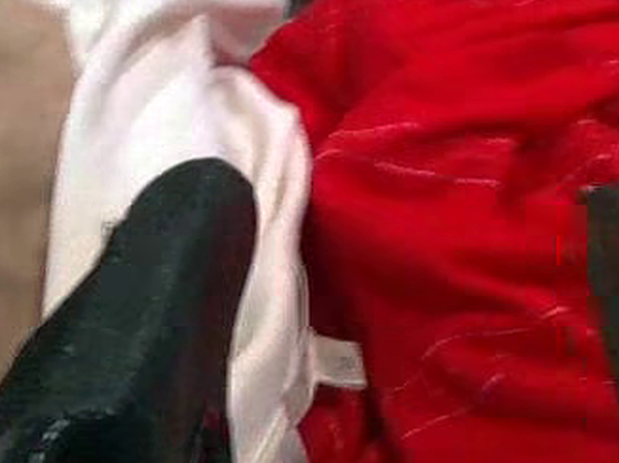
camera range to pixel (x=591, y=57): 25 centimetres
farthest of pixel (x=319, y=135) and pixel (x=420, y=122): pixel (x=319, y=135)
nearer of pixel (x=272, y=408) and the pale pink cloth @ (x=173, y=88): pixel (x=272, y=408)
